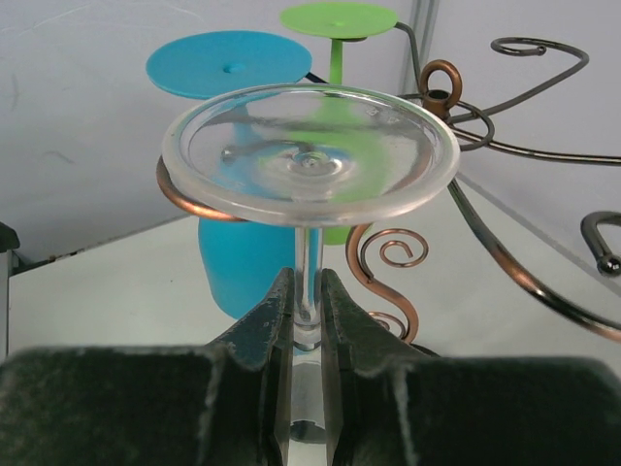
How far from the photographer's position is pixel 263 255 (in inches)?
8.85

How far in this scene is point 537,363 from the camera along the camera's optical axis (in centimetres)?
3.4

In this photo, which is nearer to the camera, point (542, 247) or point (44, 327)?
point (44, 327)

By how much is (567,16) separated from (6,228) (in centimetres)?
62.3

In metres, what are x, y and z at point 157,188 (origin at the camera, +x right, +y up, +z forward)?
(-0.257, 0.073, 0.623)

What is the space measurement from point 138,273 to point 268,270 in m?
0.361

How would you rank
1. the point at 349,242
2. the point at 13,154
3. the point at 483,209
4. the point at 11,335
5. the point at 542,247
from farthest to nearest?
the point at 483,209
the point at 542,247
the point at 13,154
the point at 11,335
the point at 349,242

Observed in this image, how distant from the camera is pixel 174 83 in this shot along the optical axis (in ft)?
0.531

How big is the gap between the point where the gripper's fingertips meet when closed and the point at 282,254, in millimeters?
78

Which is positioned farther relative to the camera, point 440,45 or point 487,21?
point 440,45

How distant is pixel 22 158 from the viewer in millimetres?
498

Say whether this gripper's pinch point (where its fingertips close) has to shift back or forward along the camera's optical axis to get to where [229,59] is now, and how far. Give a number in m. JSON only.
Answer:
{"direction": "forward", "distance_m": 0.032}

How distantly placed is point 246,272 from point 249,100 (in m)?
0.137

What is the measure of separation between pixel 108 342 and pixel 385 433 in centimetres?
48.3

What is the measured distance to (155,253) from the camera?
54.7 centimetres

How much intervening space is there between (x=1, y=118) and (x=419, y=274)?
1.869 ft

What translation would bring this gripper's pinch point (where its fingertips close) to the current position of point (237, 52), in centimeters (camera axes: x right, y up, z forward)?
(-3.6, 10.6, 3.7)

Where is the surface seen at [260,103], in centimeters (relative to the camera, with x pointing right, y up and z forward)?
(-1.6, 3.8, 11.2)

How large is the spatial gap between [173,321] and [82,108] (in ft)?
1.006

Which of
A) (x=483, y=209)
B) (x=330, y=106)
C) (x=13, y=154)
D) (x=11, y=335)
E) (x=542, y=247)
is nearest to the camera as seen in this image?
(x=330, y=106)

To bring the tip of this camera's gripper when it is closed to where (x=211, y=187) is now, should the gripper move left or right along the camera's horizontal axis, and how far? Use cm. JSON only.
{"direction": "left", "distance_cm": 2.0}

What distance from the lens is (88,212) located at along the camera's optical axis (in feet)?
1.930

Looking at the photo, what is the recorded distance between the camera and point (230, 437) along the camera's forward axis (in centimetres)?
4.2

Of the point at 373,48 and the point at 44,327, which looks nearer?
the point at 44,327

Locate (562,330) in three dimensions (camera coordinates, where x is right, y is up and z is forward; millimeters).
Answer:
(307, -120, 463)

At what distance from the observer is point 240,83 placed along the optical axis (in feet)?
0.547

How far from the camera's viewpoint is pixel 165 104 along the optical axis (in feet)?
1.794
